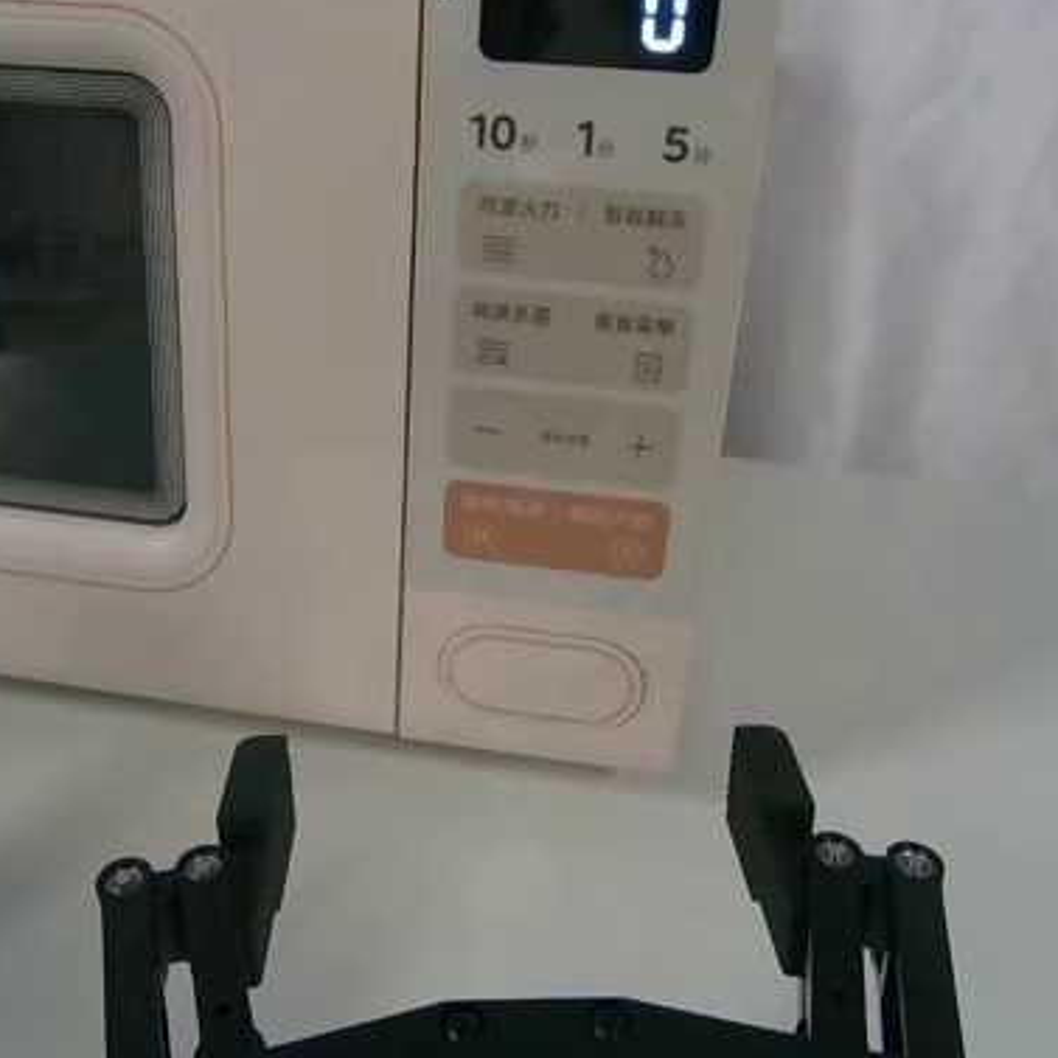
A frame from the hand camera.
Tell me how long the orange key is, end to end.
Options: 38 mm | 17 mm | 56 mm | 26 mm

56 mm

